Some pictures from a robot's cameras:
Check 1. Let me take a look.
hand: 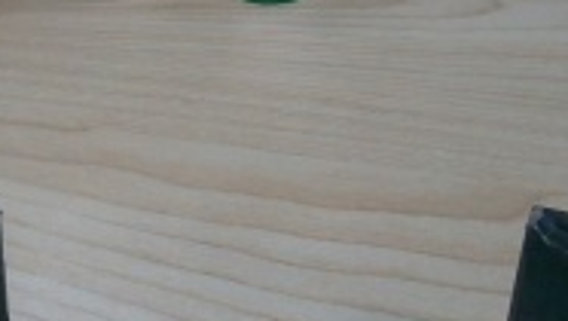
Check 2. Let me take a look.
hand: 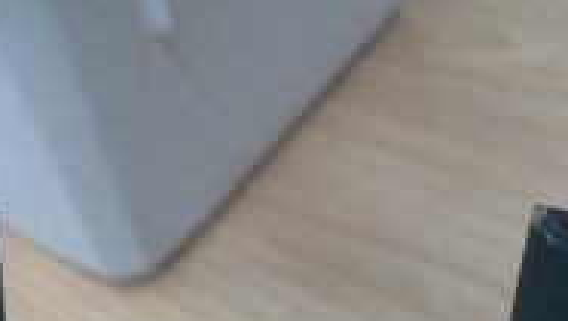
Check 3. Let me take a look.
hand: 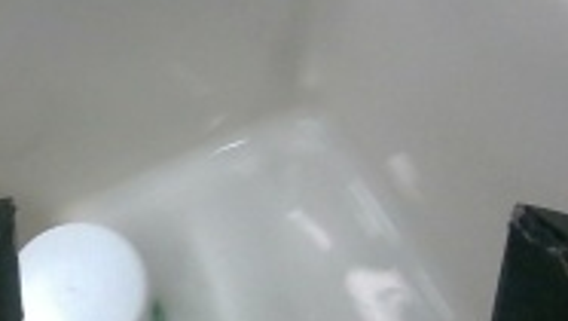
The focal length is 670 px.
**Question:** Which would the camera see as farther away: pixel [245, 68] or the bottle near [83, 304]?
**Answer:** pixel [245, 68]

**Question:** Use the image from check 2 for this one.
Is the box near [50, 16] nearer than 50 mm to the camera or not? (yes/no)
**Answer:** no

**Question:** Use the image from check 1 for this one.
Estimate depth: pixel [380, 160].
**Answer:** 194 mm

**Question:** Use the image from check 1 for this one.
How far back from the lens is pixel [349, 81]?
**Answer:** 224 mm

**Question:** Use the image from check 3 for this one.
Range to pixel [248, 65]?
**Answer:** 238 mm

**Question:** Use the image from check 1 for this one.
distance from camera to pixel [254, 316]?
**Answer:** 154 mm

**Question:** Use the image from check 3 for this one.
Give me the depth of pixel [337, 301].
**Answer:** 239 mm

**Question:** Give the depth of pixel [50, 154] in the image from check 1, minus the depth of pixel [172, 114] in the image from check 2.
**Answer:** 45 mm

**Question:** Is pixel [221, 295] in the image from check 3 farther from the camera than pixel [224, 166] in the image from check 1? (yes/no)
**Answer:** yes

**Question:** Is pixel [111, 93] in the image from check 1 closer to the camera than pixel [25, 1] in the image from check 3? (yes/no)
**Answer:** no

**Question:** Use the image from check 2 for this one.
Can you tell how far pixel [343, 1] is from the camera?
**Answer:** 209 mm

